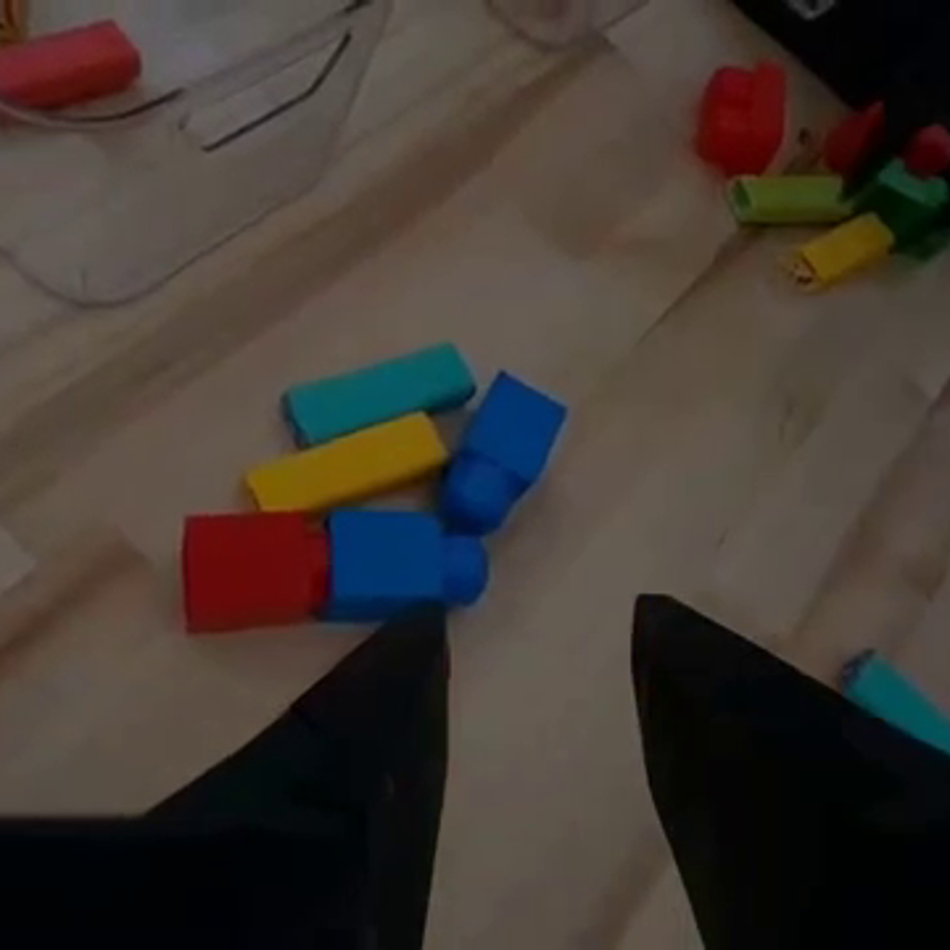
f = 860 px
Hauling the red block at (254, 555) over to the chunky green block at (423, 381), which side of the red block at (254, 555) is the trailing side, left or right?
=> Left.
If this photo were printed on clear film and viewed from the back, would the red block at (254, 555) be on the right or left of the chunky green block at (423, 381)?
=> Right.
